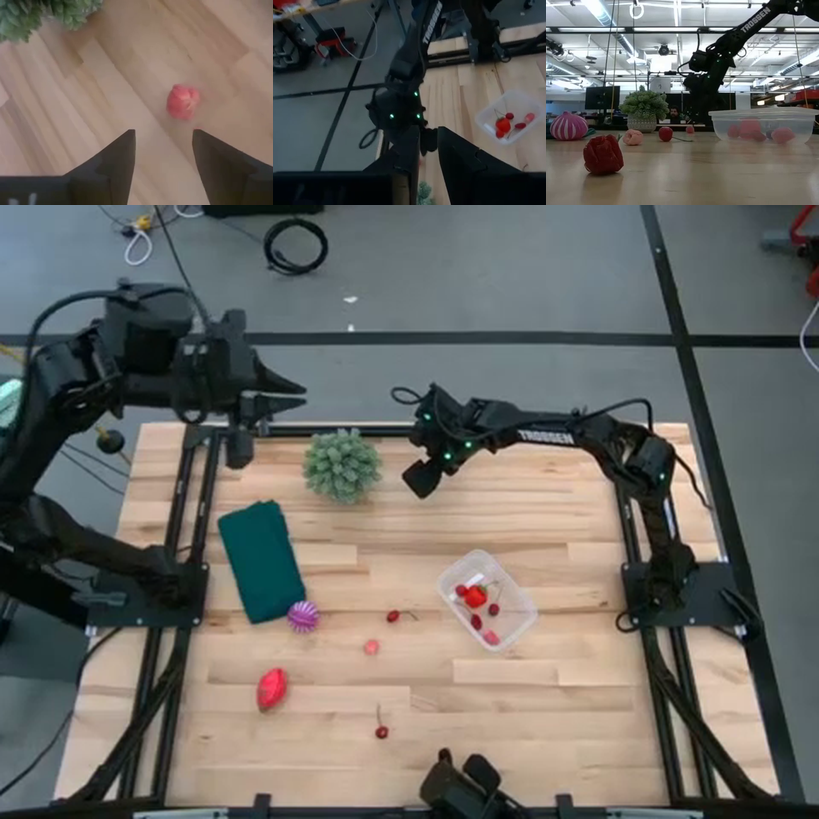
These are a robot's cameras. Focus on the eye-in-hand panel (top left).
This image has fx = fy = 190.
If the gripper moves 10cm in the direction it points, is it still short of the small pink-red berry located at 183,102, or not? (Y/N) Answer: N
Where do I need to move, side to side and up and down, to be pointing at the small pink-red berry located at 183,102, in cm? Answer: Right 1.6cm and up 0.5cm
